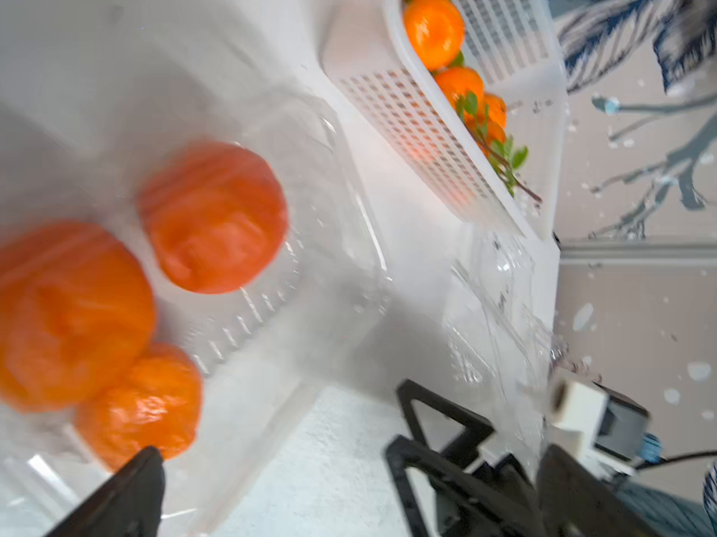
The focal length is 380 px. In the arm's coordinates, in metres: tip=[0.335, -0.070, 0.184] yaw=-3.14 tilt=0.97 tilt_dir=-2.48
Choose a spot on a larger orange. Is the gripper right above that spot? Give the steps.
Larger orange: pixel (39, 312)
Going straight down, the gripper lands at: (140, 372)
Gap right in the image ≈ -0.042 m
Gap up in the image ≈ 0.030 m
Image right, in the arm's axes = (cos(yaw), sin(yaw)) = (cos(-3.14), sin(-3.14)) = (-1.000, -0.002)
Image up, in the arm's axes = (-sin(yaw), cos(yaw)) = (0.002, -1.000)
Move = gap right × image right + gap up × image up = -0.042 × (-1.000, -0.002) + 0.030 × (0.002, -1.000) = (0.042, -0.030) m
New position = tip + move = (0.335, -0.070) + (0.042, -0.030) = (0.377, -0.100) m
Length of the move = √(0.042² + (-0.030)²) = 0.052 m
Lined up (within 0.02 m)? 0.052 ≥ 0.02, so no
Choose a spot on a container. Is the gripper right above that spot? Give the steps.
Container: pixel (371, 64)
Going straight down, the gripper lands at: (140, 372)
Gap right in the image ≈ 0.139 m
Gap up in the image ≈ 0.183 m
Image right, in the arm's axes = (cos(yaw), sin(yaw)) = (cos(-3.14), sin(-3.14)) = (-1.000, -0.002)
Image up, in the arm's axes = (-sin(yaw), cos(yaw)) = (0.002, -1.000)
Move = gap right × image right + gap up × image up = 0.139 × (-1.000, -0.002) + 0.183 × (0.002, -1.000) = (-0.139, -0.183) m
New position = tip + move = (0.335, -0.070) + (-0.139, -0.183) = (0.196, -0.253) m
Length of the move = √((-0.139)² + (-0.183)²) = 0.230 m
Lined up (within 0.02 m)? 0.230 ≥ 0.02, so no
